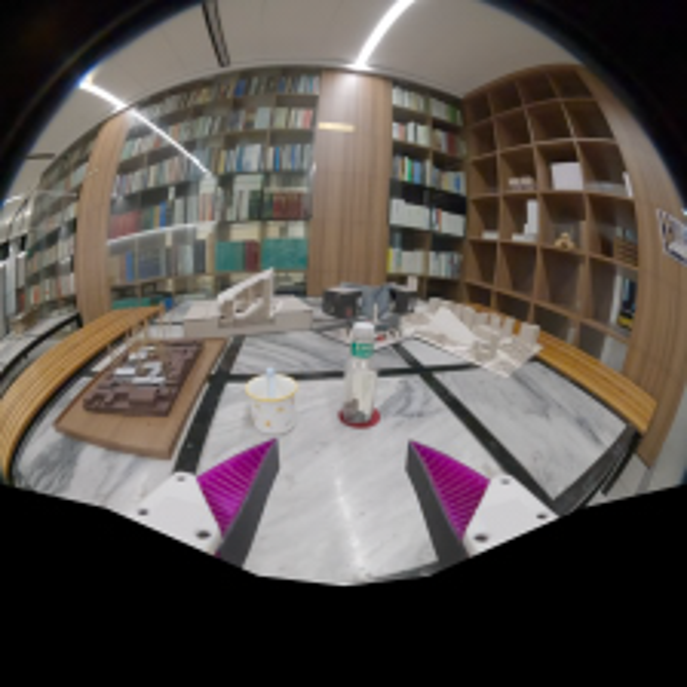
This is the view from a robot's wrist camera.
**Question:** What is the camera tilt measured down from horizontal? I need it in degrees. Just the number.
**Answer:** 21

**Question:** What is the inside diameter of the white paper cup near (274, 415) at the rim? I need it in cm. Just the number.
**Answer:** 8.7

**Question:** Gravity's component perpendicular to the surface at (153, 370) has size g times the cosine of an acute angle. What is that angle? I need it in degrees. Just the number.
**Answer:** 3

